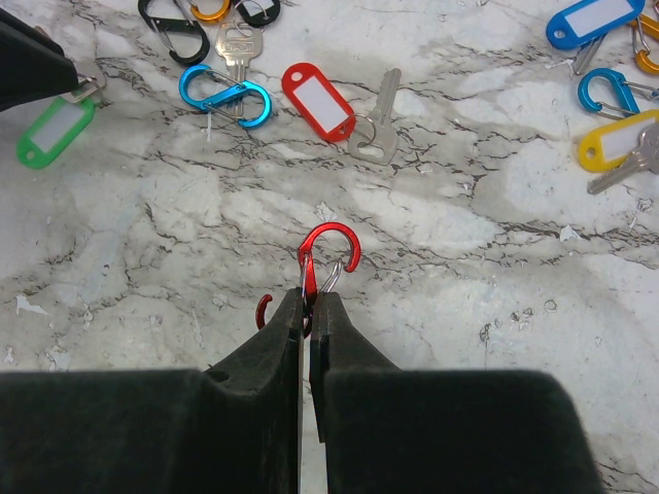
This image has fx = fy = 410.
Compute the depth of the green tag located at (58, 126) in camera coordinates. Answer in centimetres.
21.2cm
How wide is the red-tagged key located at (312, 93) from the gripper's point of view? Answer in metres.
0.021m
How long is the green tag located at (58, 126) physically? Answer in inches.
1.8in
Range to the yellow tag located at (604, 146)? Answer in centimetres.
20.2cm
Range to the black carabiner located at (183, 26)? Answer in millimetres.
211mm
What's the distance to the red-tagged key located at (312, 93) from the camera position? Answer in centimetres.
21.0cm
